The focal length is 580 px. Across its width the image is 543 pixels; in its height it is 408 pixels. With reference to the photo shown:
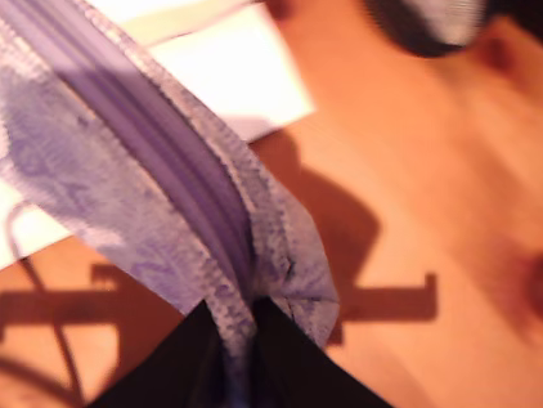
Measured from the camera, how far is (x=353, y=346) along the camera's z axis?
0.862 feet

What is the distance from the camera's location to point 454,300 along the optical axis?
10.58 inches

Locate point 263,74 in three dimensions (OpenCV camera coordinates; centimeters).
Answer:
(-0.4, -6.0, 26.6)

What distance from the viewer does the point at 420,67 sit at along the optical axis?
0.899 feet

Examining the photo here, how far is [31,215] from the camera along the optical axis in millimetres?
250

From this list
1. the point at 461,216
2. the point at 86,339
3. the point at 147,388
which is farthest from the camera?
the point at 461,216

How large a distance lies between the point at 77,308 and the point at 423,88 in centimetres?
18.5

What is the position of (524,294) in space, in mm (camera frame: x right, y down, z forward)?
(112, 40, 272)

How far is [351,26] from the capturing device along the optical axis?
0.272m

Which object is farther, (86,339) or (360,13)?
(360,13)

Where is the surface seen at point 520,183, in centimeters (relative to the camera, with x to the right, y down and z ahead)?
(11.3, -1.0, 27.5)

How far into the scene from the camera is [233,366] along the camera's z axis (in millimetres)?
114

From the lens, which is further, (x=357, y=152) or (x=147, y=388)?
(x=357, y=152)

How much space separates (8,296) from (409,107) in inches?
7.81

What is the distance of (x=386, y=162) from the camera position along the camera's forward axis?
0.270 m

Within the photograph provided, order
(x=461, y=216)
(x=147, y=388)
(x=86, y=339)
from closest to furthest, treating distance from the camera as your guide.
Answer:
1. (x=147, y=388)
2. (x=86, y=339)
3. (x=461, y=216)

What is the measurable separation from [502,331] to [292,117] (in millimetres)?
133

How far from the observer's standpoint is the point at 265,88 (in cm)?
26.5

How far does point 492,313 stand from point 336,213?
0.082m

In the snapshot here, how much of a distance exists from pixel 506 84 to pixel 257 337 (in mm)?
219

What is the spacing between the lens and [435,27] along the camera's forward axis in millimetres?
260

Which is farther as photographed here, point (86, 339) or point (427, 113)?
point (427, 113)
